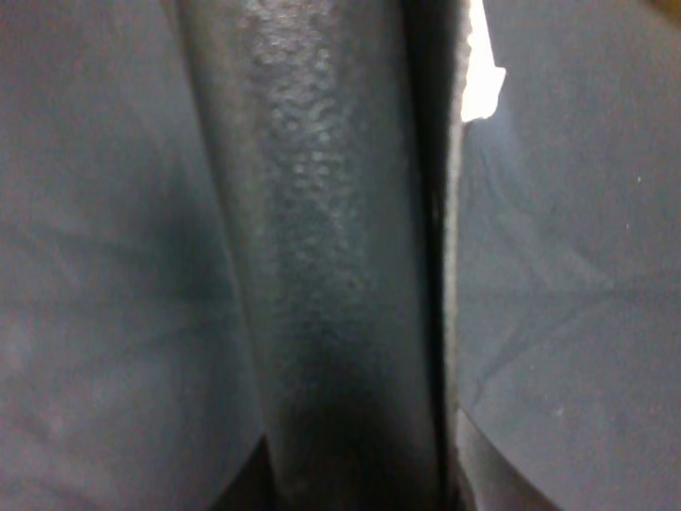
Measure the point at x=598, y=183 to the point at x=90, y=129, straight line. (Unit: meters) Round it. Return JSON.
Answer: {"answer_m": 0.24}
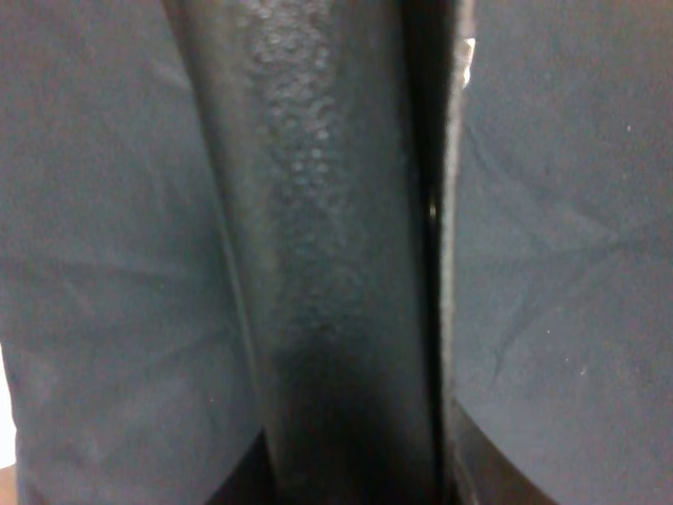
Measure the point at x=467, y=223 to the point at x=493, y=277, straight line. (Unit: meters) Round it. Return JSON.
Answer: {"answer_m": 0.03}
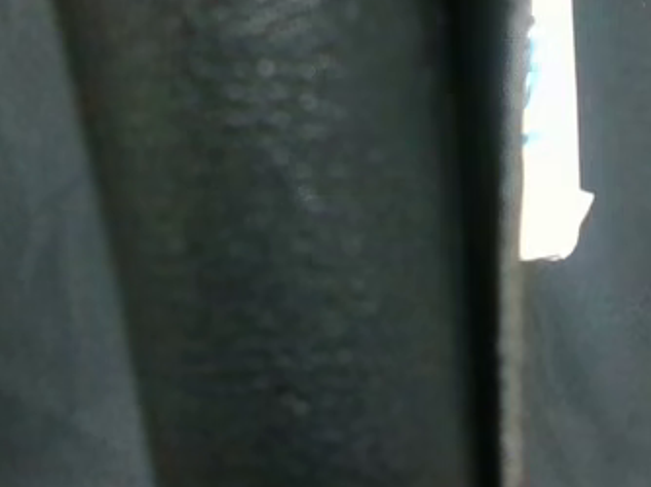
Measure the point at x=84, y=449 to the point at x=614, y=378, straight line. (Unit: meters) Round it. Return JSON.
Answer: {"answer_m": 0.16}
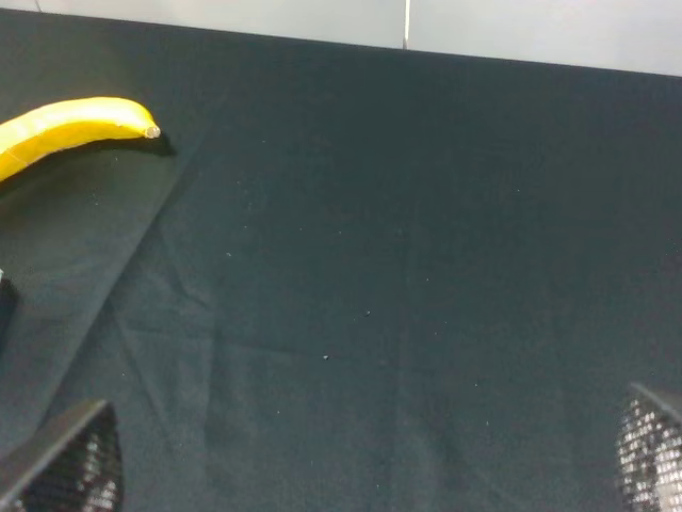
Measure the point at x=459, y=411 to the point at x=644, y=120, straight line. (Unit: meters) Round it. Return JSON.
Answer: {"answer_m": 0.33}
